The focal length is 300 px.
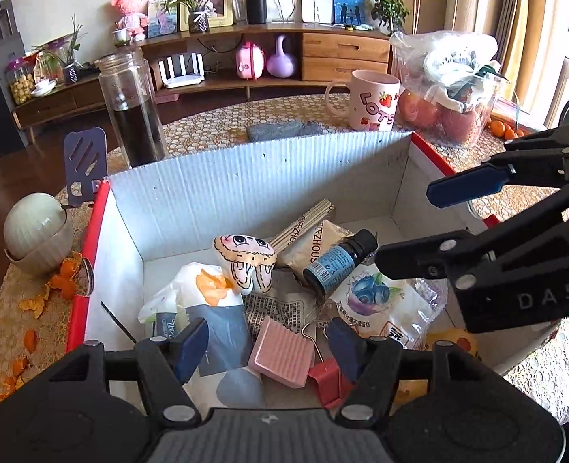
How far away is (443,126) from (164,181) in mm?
470

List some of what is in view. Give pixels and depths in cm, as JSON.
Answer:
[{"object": "purple vase", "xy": [281, 60], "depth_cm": 149.5}, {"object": "pink block", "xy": [281, 352], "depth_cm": 19.4}, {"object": "cardboard box", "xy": [255, 171], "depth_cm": 24.7}, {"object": "long wooden sideboard", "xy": [345, 57], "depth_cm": 145.7}, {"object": "black speaker", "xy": [256, 8], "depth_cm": 142.8}, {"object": "pink case", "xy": [249, 60], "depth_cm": 147.0}]

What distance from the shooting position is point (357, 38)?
1.38 meters

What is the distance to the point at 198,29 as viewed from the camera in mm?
1353

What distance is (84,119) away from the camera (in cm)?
168.5

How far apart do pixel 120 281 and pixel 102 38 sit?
2.10 m

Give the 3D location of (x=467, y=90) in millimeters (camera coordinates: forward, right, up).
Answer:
(410, 315, 244)

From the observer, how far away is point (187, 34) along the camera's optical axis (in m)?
1.39

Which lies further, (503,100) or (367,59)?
(367,59)

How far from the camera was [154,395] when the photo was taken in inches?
2.37

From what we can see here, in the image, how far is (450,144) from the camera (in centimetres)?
46.8

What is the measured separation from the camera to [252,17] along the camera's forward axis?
147.4cm

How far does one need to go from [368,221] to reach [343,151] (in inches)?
3.75

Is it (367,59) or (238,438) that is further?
(367,59)

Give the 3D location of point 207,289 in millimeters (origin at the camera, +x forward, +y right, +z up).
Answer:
(194, -51, -38)

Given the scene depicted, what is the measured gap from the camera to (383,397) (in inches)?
2.44

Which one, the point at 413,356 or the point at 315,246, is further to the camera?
the point at 315,246

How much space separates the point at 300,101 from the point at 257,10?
137.6 centimetres
